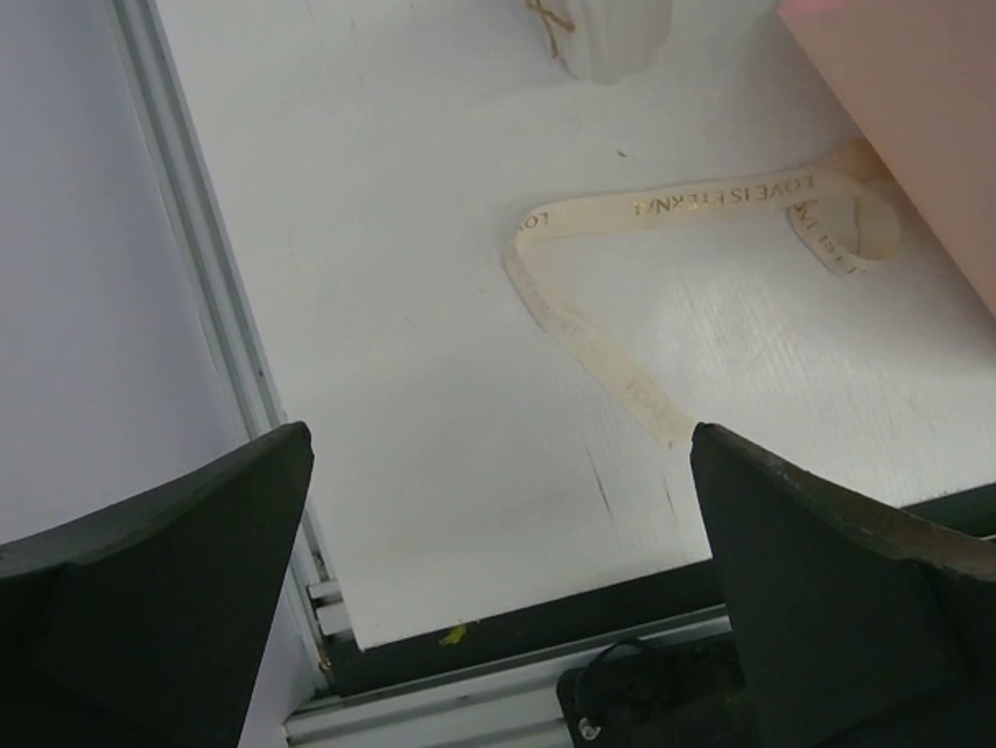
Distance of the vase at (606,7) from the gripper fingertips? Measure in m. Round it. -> About 0.28 m straight-line.
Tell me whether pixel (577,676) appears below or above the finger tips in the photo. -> In the photo, pixel (577,676) is below the finger tips.
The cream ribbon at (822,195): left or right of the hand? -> Right, no doubt.
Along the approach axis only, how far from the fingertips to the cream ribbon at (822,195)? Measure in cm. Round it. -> About 25 cm along the axis.
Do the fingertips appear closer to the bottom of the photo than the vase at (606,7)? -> Yes.
